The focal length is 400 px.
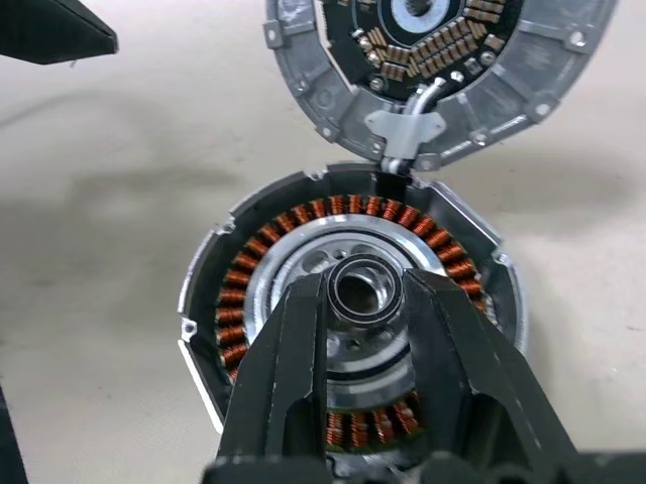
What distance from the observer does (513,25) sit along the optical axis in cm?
10.3

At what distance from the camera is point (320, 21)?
0.397 feet

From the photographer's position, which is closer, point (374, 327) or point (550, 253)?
point (374, 327)

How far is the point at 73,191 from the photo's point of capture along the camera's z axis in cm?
18.6

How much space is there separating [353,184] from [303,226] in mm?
23

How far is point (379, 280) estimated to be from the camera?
10.9 cm

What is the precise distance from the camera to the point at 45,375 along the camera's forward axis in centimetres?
13.9

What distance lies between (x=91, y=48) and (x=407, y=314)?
14.1cm

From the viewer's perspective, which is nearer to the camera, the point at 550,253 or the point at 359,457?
the point at 359,457

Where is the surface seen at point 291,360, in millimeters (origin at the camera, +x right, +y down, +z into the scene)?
(-5, 20, 67)

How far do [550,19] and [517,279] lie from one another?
0.215 ft

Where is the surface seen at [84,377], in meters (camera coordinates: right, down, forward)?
(-0.080, 0.046, 0.136)

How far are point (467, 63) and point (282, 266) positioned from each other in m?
0.078

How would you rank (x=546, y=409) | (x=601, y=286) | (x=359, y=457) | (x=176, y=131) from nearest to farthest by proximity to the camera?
(x=546, y=409)
(x=359, y=457)
(x=601, y=286)
(x=176, y=131)

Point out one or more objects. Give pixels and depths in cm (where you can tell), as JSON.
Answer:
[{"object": "motor housing", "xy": [347, 333], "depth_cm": 10.1}, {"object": "small metal ring", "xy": [364, 289]}]

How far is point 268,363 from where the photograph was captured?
6.7cm

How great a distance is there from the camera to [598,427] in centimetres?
11.0

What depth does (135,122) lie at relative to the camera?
0.208 meters
